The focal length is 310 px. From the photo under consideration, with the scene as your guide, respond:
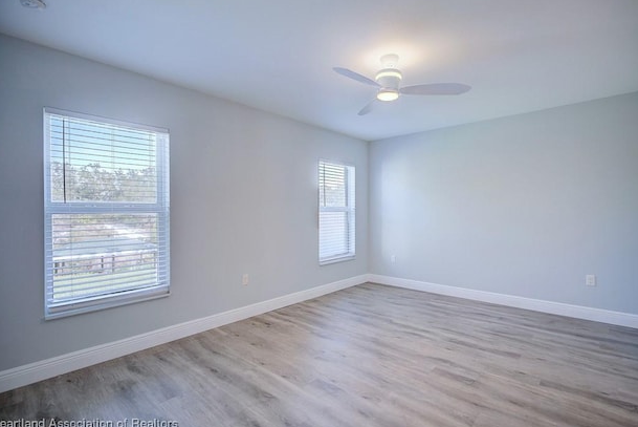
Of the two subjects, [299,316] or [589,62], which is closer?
[589,62]

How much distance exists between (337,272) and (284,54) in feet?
11.2

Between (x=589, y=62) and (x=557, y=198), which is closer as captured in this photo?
(x=589, y=62)

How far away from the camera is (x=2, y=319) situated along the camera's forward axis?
2196mm

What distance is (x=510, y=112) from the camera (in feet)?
12.9

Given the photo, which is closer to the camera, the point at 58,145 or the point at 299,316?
the point at 58,145

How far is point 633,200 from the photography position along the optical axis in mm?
3313

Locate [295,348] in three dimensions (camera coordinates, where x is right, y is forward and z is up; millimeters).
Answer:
(-208, 2864, -1234)

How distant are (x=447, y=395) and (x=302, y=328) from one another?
64.0 inches

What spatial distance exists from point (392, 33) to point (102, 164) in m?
2.53

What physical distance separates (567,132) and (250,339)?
427 cm

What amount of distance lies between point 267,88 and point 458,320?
327cm

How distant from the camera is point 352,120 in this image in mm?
4213

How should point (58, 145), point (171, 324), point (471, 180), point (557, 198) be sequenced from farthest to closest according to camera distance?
point (471, 180) → point (557, 198) → point (171, 324) → point (58, 145)

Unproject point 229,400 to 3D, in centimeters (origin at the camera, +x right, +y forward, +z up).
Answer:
(-59, 210, -124)

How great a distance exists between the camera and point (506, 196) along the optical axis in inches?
162

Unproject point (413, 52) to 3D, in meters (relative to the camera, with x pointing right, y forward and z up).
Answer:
(0.74, 2.43, 1.25)

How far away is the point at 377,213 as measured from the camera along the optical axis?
5468mm

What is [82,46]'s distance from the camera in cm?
238

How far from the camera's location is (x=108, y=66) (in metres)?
2.67

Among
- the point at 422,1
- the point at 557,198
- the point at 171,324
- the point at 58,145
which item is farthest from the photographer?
the point at 557,198

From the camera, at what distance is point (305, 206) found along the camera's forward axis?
444cm

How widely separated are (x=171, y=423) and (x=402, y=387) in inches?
59.5
